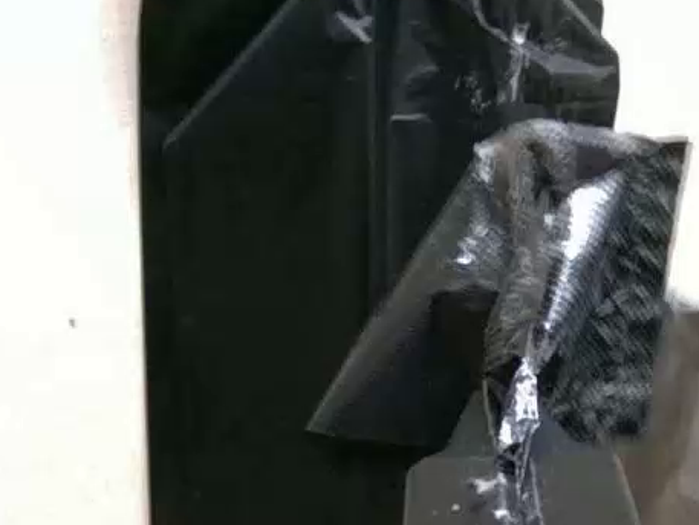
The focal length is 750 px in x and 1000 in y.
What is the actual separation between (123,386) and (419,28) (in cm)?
22.8

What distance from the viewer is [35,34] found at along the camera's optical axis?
40.4cm

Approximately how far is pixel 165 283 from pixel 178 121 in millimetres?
71

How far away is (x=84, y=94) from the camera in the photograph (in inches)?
16.27

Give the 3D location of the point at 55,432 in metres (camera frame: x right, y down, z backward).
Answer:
(-0.166, 0.074, -0.444)

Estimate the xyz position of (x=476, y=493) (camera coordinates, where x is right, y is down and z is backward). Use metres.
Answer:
(0.023, 0.031, -0.128)

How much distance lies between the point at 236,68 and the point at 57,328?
0.148 meters

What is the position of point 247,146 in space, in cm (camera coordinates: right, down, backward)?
(-5.3, -4.5, -41.6)

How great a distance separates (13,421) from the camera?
435 millimetres

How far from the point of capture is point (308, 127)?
414 mm

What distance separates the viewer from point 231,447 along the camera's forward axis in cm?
45.6

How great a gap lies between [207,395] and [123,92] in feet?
0.438

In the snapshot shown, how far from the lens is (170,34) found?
0.402 m

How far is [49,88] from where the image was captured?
410 mm

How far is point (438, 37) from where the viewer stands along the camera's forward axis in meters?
0.407

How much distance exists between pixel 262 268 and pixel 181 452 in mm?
100

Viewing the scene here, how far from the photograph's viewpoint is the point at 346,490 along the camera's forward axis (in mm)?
470

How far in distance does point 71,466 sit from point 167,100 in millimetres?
171
